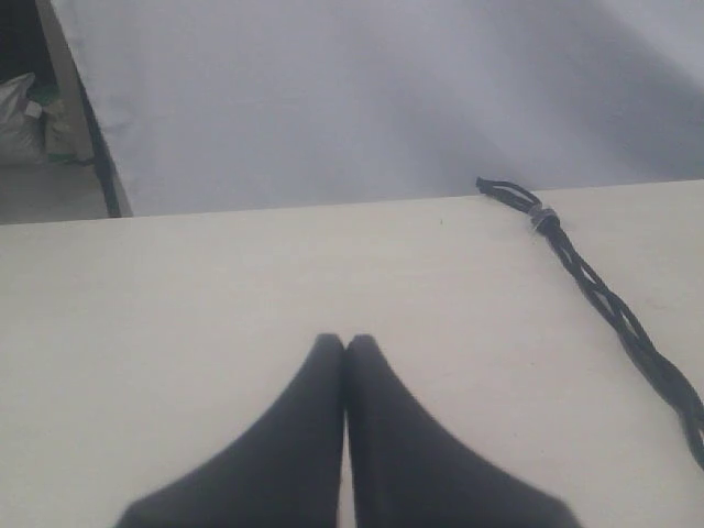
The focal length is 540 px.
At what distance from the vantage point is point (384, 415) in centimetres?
8.1

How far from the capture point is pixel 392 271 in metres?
0.573

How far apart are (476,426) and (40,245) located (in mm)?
533

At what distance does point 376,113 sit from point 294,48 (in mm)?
154

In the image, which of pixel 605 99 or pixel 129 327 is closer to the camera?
pixel 129 327

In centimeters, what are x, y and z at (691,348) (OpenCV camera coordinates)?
(28.2, 9.0, 45.2)

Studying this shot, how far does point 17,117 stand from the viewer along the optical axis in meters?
2.635

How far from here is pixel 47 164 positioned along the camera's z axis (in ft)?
9.281

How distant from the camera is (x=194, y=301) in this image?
0.526 m

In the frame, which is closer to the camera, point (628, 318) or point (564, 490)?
point (564, 490)

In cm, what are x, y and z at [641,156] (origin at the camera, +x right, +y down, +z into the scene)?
(49.1, -14.0, 92.0)

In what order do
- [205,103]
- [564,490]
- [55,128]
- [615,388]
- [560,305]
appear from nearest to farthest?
[564,490], [615,388], [560,305], [205,103], [55,128]

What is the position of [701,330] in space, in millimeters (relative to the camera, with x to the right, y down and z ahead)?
(303, 78, 472)

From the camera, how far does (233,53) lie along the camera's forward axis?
0.782m

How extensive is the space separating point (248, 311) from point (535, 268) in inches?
11.84

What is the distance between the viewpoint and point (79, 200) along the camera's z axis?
239.1 cm

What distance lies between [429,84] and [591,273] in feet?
1.311

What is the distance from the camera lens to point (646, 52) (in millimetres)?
846

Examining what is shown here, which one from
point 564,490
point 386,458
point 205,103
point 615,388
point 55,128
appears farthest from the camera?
point 55,128

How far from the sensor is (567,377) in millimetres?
419

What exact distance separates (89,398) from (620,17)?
853mm

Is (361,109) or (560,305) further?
(361,109)

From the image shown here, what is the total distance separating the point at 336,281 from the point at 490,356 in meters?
0.179
